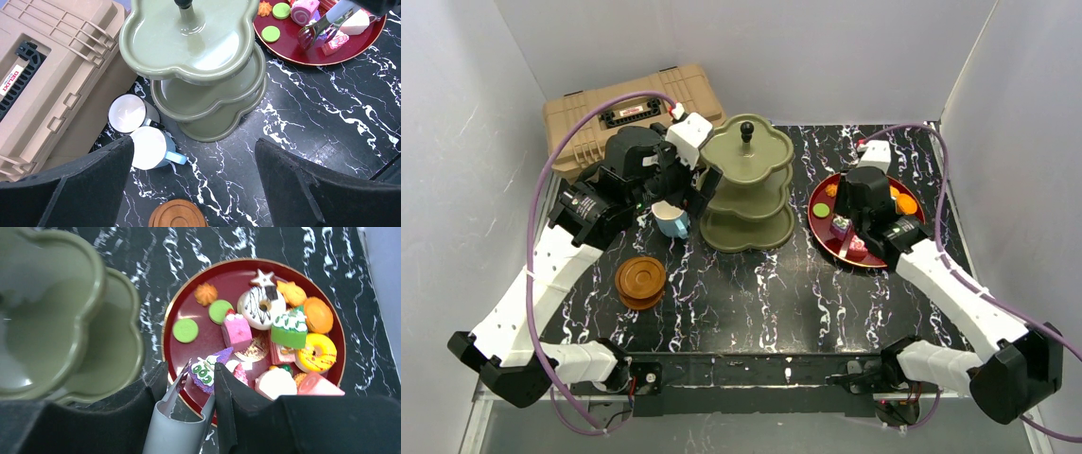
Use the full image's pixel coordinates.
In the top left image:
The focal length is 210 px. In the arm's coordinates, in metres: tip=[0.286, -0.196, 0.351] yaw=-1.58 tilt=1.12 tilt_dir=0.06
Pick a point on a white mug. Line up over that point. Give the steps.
White mug: pixel (125, 113)
Spot straight below the gripper: (215, 156)
Offset right in the picture: about -0.183 m
Offset up in the picture: about 0.085 m
Picture right, in the arm's axes = (cos(yaw), sin(yaw)) = (cos(-1.58), sin(-1.58)) = (-0.009, -1.000)
Picture up, in the arm's axes = (-sin(yaw), cos(yaw)) = (1.000, -0.009)
Move = offset right * picture right + offset up * picture up = -0.183 * (-0.009, -1.000) + 0.085 * (1.000, -0.009) = (0.087, 0.182) m
Goal = tip + move = (0.286, -0.196) + (0.087, 0.182) = (0.373, -0.014) m
Distance to move = sqrt(0.087^2 + 0.182^2) = 0.202 m
Lined up already (within 0.02 m)? 0.202 >= 0.02, so no
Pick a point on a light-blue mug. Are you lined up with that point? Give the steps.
Light-blue mug: pixel (149, 148)
Spot straight below the gripper: (215, 156)
Offset right in the picture: about -0.120 m
Offset up in the picture: about 0.013 m
Picture right, in the arm's axes = (cos(yaw), sin(yaw)) = (cos(-1.58), sin(-1.58)) = (-0.009, -1.000)
Picture up, in the arm's axes = (-sin(yaw), cos(yaw)) = (1.000, -0.009)
Move = offset right * picture right + offset up * picture up = -0.120 * (-0.009, -1.000) + 0.013 * (1.000, -0.009) = (0.014, 0.120) m
Goal = tip + move = (0.286, -0.196) + (0.014, 0.120) = (0.300, -0.076) m
Distance to move = sqrt(0.014^2 + 0.120^2) = 0.121 m
Lined up (within 0.02 m)? 0.121 >= 0.02, so no
